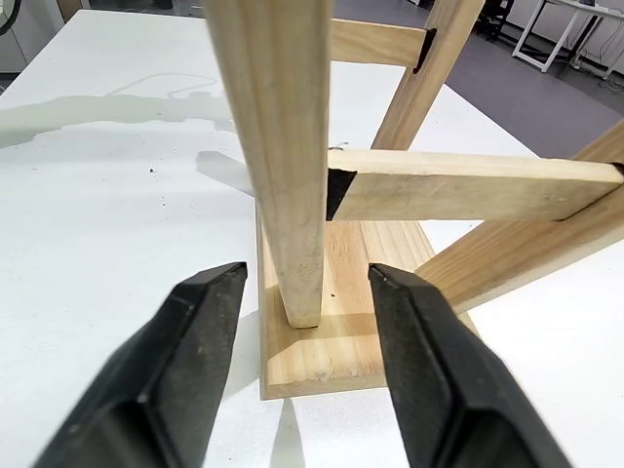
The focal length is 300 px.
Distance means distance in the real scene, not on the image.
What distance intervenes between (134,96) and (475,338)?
465mm

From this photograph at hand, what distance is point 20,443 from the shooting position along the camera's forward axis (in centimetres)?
14.1

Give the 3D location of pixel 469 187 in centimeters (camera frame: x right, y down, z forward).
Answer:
(4.6, -1.8, 8.6)

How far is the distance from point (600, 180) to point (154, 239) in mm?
256

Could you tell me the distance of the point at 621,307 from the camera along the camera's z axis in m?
0.252

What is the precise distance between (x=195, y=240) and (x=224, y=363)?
6.85 inches

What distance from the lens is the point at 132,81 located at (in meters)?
0.407

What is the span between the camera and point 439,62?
0.733 feet

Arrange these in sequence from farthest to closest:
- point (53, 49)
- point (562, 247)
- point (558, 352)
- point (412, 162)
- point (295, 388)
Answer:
point (53, 49)
point (558, 352)
point (295, 388)
point (562, 247)
point (412, 162)

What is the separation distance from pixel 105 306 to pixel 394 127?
0.259 metres

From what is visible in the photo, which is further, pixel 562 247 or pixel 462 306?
pixel 462 306

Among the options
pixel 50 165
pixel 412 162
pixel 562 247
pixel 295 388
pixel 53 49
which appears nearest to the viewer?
pixel 412 162

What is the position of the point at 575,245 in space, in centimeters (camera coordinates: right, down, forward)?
(9.8, -0.2, 10.9)

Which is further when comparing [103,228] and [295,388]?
[103,228]

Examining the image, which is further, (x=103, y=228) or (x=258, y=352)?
(x=103, y=228)

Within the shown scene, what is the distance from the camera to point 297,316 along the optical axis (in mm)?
155

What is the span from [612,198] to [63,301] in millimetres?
279

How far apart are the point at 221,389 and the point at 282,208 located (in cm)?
5.2

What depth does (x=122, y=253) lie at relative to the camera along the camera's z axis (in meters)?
0.219

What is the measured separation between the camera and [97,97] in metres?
0.366

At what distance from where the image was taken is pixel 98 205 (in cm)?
24.7

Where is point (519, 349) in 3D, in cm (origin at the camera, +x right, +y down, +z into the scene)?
(15.0, 7.1, 21.4)

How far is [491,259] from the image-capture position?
14.6 cm
